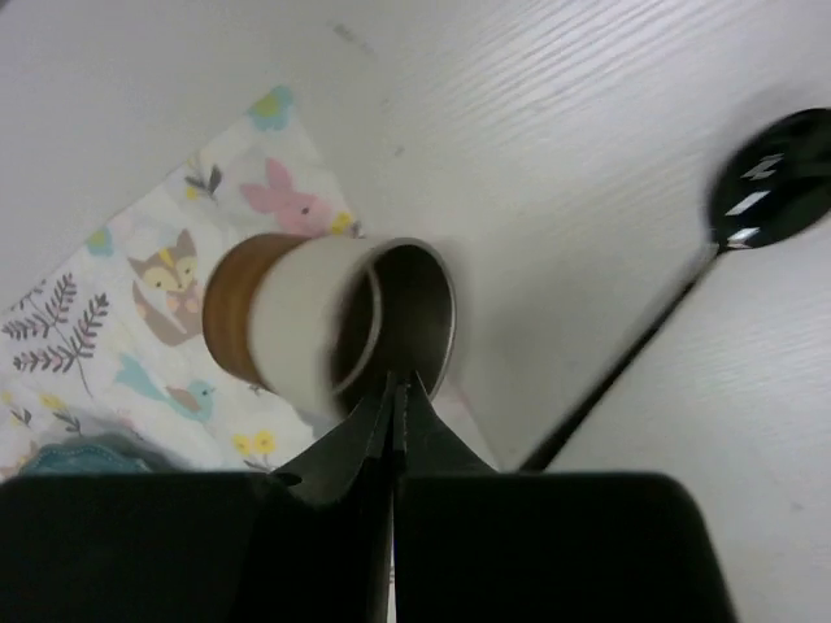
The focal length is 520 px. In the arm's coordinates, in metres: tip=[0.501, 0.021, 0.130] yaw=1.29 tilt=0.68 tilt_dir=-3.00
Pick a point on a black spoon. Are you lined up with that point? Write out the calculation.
Black spoon: pixel (771, 188)
Where the gripper would land if lowered straight down: (473, 304)
Error right in the picture ≈ 0.108 m
Error up in the picture ≈ 0.053 m
Picture right, in the arm's axes = (cos(yaw), sin(yaw)) = (cos(1.29), sin(1.29)) = (0.277, 0.961)
Picture up, in the arm's axes = (-sin(yaw), cos(yaw)) = (-0.961, 0.277)
Move = error right × picture right + error up × picture up = 0.108 × (0.277, 0.961) + 0.053 × (-0.961, 0.277) = (-0.021, 0.118) m
Target = tip + move = (0.501, 0.021) + (-0.021, 0.118) = (0.480, 0.139) m
Length of the move = √((-0.021)² + 0.118²) = 0.120 m
Lined up (within 0.02 m)? 0.120 ≥ 0.02, so no
